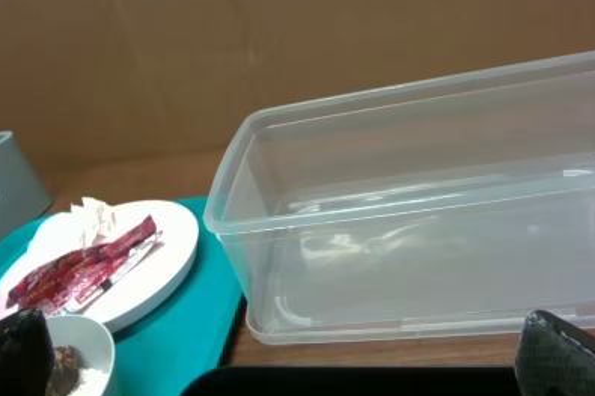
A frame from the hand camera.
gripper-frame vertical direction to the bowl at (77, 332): down
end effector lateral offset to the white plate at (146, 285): left 4.5 inches
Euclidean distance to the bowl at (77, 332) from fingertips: 11.2 inches
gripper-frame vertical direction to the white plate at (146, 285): down
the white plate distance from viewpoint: 16.0 inches
